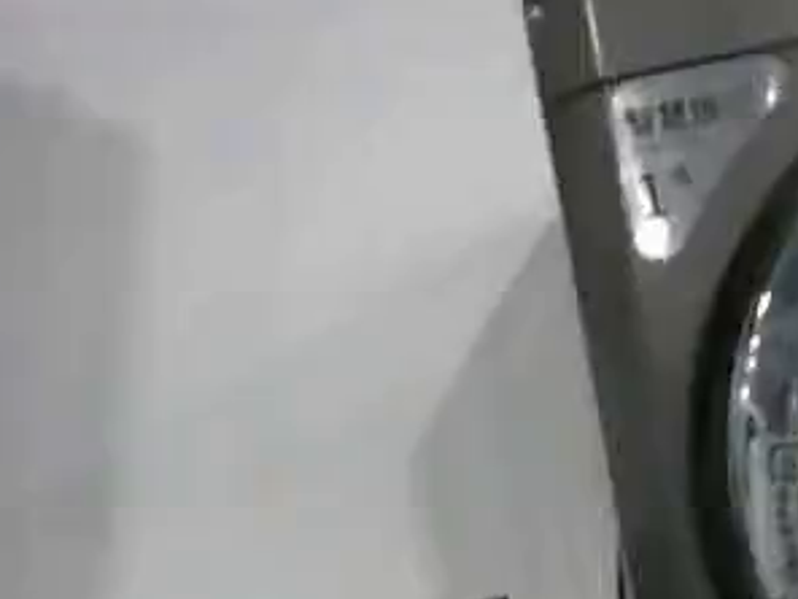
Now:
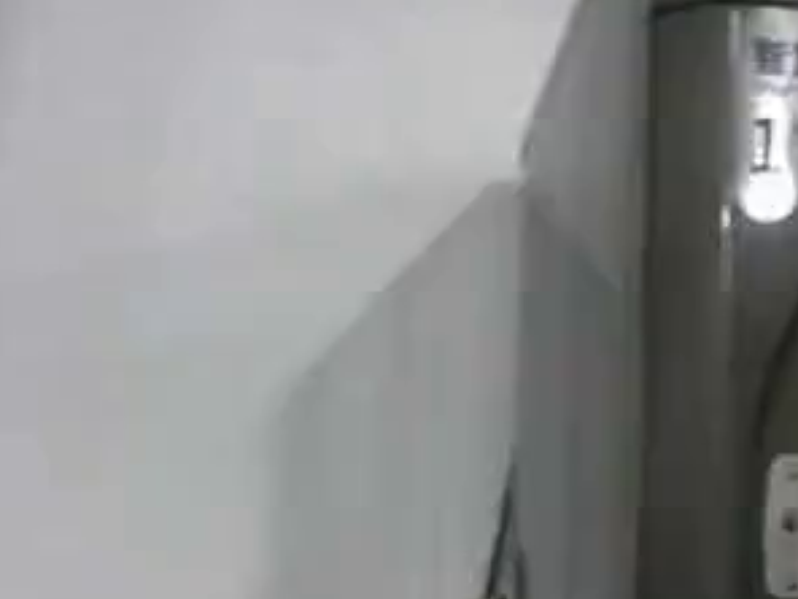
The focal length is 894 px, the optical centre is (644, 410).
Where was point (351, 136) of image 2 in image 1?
[422, 214]
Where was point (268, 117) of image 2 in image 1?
[352, 217]
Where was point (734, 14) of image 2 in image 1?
[605, 95]
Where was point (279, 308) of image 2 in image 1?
[395, 375]
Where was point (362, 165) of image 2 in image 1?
[436, 237]
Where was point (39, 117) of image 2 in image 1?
[184, 266]
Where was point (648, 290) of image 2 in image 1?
[587, 337]
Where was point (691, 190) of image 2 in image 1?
[604, 245]
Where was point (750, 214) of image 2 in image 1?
[648, 255]
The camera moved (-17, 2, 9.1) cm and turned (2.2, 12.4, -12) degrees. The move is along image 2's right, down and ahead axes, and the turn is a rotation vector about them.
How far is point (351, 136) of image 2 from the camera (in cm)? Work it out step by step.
Same point in image 1: (422, 214)
Lens distortion: small
Corrected for the turn = (422, 214) rotated by (-2.2, -12.4, 12) degrees = (253, 170)
Parallax in x = 253 - 351 = -98 px
Pixels from centre = 253 - 644 = -391 px
Depth = (focal length * move right - pixels from centre * move ahead) / parallax = (894 * (-17) - (-391) * 9.1) / (-98) = (-15198 - (-3558.1)) / (-98) = -11639.9 / (-98) = 118.8 cm
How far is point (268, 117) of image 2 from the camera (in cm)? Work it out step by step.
Same point in image 1: (352, 217)
Lens distortion: small
Corrected for the turn = (352, 217) rotated by (-2.2, -12.4, 12) degrees = (173, 153)
Parallax in x = 173 - 268 = -95 px
Pixels from centre = 173 - 644 = -471 px
Depth = (focal length * move right - pixels from centre * move ahead) / parallax = (894 * (-17) - (-471) * 9.1) / (-95) = (-15198 - (-4286.1)) / (-95) = -10911.9 / (-95) = 114.9 cm
